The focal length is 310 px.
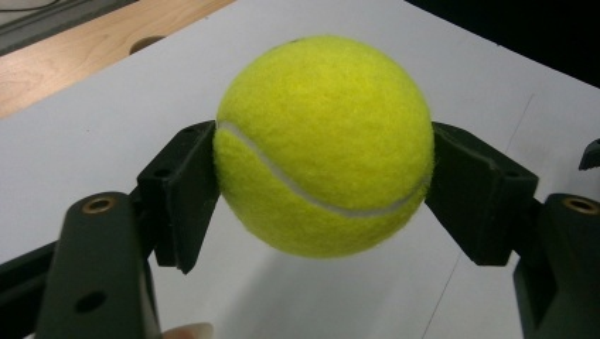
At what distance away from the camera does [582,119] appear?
0.936ft

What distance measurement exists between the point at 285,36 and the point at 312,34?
28 millimetres

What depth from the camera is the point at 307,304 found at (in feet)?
0.552

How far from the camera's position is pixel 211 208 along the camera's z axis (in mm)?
100

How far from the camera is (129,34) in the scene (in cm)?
31.5

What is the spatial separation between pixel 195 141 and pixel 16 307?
5.4 centimetres

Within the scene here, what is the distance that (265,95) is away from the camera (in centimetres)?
8.3

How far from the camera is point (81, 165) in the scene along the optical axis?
20.1cm

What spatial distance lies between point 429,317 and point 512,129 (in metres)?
0.189

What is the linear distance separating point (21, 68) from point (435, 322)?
38.3 centimetres

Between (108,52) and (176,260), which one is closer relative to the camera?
(176,260)

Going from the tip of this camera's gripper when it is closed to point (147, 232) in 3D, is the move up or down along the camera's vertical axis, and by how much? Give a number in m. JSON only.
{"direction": "down", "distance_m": 0.020}

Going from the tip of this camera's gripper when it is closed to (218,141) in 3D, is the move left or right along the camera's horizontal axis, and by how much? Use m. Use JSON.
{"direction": "left", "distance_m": 0.030}

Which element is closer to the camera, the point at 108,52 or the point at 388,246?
the point at 388,246

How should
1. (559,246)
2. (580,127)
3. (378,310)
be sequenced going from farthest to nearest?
(580,127)
(378,310)
(559,246)

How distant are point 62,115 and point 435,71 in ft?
1.055

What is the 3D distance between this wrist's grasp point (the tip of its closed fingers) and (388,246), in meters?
0.112

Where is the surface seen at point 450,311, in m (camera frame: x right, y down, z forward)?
(0.086, 0.081, 0.175)

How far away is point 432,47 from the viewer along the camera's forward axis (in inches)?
12.73

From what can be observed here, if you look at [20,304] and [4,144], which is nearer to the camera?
[20,304]

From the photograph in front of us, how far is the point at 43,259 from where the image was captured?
0.068 meters

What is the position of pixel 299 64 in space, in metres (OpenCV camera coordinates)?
(0.000, -0.029, 0.084)

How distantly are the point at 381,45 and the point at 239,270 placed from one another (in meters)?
0.260

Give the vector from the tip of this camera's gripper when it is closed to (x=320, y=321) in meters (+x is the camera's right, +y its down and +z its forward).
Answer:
(0.006, 0.086, 0.057)

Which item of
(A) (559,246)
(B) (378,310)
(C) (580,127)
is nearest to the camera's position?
(A) (559,246)

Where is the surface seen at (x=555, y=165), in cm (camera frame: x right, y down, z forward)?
(20.9, -0.3, 24.8)

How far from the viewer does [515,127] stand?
0.880ft
